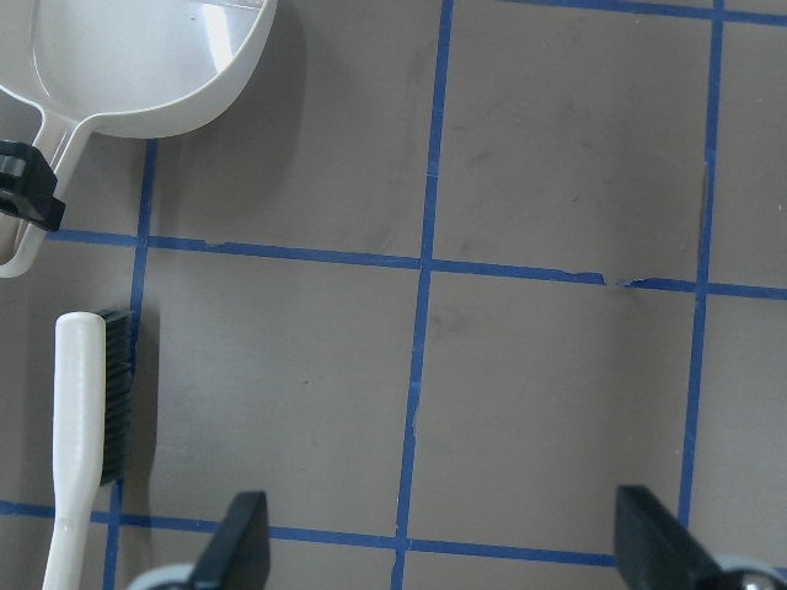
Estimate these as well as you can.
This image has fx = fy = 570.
Question: How far is the white brush handle at pixel column 80, row 332 from the end effector fingertips?
Answer: 37.6 cm.

